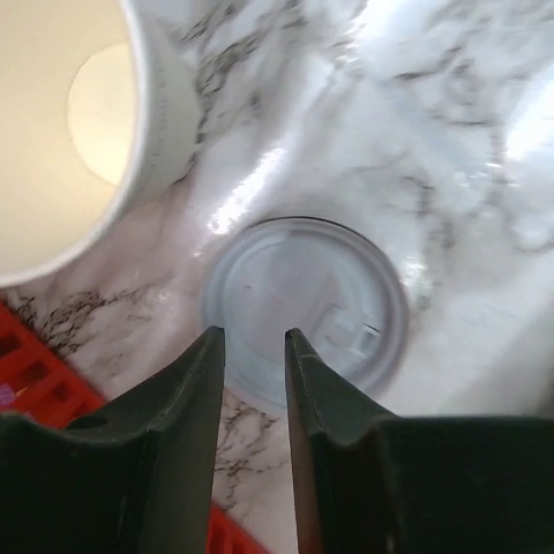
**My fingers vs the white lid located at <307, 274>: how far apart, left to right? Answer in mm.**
The left-right offset of the white lid located at <307, 274> with respect to the end effector is 22mm to the right.

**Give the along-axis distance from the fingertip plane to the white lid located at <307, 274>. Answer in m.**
Measured along the approach axis, the fingertips are short of the white lid located at <307, 274> by 0.057m.

